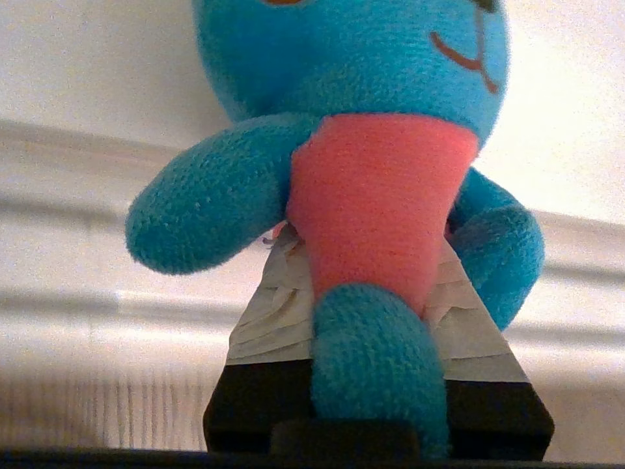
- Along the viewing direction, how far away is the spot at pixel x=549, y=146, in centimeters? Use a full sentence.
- Relative to the camera, the spot at pixel x=549, y=146 sits at a depth of 26.7 cm.
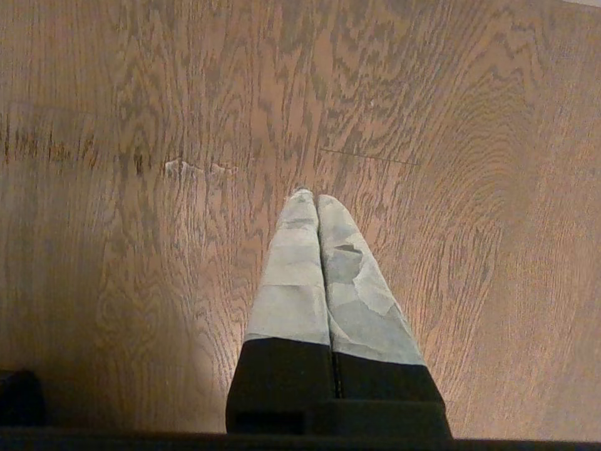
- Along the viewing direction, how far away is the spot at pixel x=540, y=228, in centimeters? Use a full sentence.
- Relative to the camera, the spot at pixel x=540, y=228 sits at a depth of 54.7 cm.
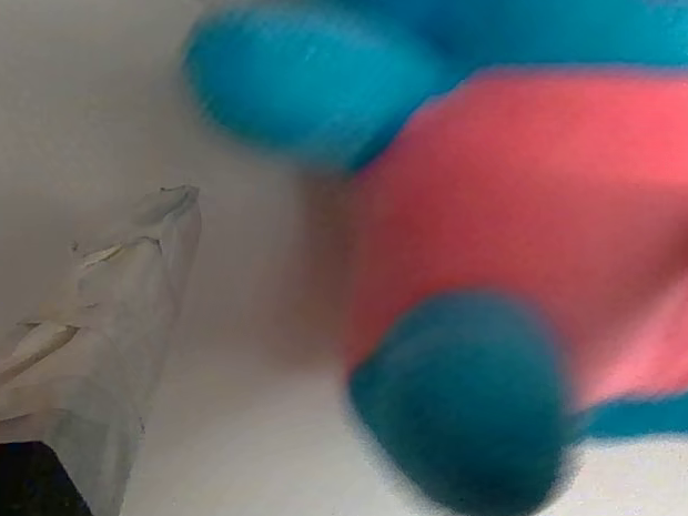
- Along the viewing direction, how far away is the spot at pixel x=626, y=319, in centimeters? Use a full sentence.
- Relative to the camera, the spot at pixel x=626, y=319 sits at a depth of 12.2 cm.
